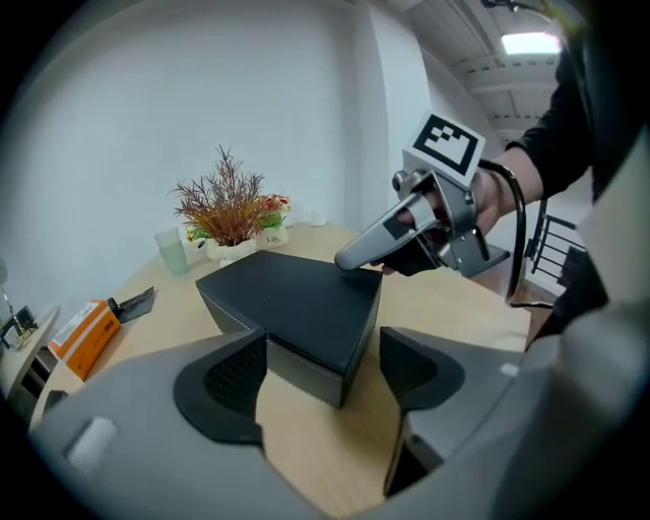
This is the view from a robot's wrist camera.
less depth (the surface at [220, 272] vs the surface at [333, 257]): The surface at [220, 272]
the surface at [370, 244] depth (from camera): 142 mm
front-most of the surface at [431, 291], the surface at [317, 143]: The surface at [431, 291]
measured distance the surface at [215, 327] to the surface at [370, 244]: 268 mm
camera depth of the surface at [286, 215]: 835 mm
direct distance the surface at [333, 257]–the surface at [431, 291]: 266 mm
